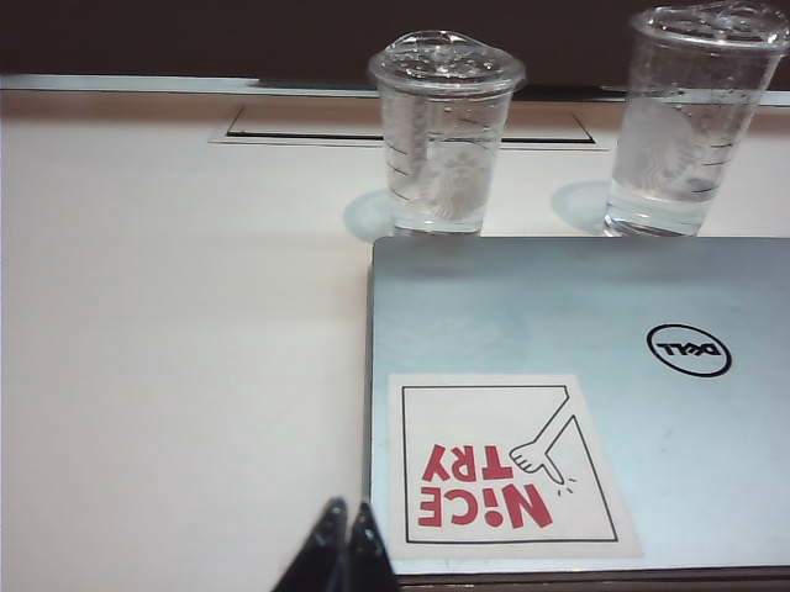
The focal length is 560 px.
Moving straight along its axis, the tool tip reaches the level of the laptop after 19.3 cm.
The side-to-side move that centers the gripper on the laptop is 14.9 cm right.
